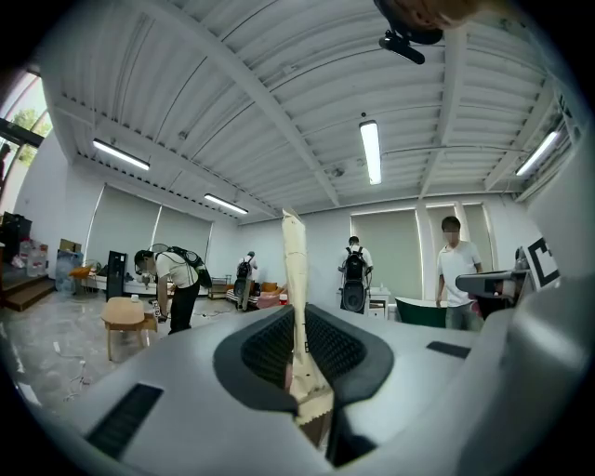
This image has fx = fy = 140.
point (379, 239) camera range:
3.03 m
shallower of point (350, 303) and point (188, 238):
point (350, 303)
camera-to-point (204, 202) distance:
3.75 m
viewer distance to point (219, 177):
2.56 m
dist point (256, 151) to point (204, 202):
2.88 m
3D distance between point (350, 303) and point (219, 177):
3.41 m
